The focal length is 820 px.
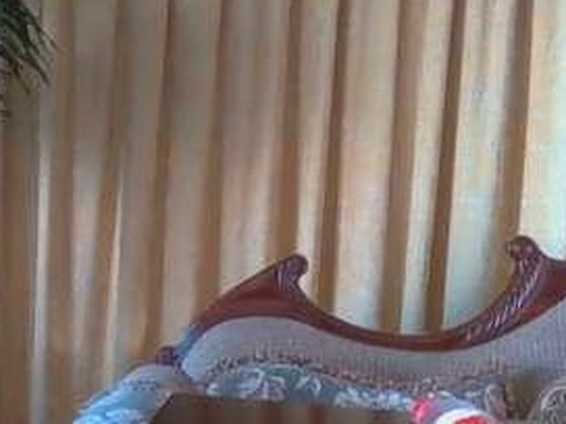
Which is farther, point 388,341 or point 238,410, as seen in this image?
point 388,341

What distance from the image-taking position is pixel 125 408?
1629 millimetres

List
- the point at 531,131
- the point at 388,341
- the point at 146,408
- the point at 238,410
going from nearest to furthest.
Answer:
1. the point at 238,410
2. the point at 146,408
3. the point at 388,341
4. the point at 531,131

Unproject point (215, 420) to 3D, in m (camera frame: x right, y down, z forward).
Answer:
(-0.072, 0.220, 0.847)

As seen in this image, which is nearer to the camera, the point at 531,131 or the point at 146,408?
the point at 146,408

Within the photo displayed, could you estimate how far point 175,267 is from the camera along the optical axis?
8.749 feet

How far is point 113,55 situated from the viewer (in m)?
2.664

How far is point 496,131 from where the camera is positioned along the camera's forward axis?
8.538 ft

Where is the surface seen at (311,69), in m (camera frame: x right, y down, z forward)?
(0.082, -0.443, 2.637)

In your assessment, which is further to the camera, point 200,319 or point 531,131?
point 531,131

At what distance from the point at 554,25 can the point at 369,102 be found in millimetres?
587

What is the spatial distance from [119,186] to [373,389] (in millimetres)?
1195

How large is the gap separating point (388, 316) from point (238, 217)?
1.884 ft

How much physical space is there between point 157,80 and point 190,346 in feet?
3.214

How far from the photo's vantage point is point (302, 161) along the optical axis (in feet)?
8.682

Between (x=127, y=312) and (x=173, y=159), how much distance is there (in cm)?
53.0

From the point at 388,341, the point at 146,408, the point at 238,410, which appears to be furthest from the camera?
the point at 388,341

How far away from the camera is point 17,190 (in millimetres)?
2677

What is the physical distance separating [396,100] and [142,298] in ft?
3.372

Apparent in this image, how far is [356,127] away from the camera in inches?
103.59

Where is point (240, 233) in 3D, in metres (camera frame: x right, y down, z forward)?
(-0.142, 0.073, 2.658)

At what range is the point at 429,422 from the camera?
72.5 cm

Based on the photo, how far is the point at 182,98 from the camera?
2659 millimetres
